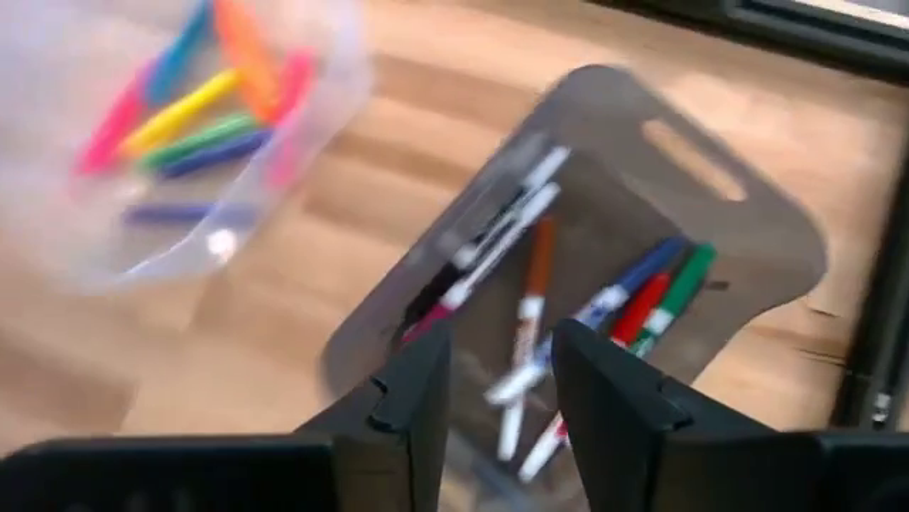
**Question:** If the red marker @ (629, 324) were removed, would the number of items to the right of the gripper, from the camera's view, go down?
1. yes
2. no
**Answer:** 1

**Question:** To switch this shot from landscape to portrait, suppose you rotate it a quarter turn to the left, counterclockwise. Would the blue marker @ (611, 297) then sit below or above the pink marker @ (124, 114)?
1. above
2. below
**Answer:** 1

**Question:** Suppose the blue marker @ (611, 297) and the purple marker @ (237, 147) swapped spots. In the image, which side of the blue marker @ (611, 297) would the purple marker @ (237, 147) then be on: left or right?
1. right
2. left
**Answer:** 1

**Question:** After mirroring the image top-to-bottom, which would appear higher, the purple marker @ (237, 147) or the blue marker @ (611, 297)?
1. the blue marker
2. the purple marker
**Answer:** 1

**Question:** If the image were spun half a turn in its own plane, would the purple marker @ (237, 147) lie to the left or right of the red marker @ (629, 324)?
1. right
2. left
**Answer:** 1

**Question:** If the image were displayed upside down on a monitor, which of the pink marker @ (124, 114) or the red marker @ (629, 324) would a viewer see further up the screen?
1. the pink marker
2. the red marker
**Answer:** 2

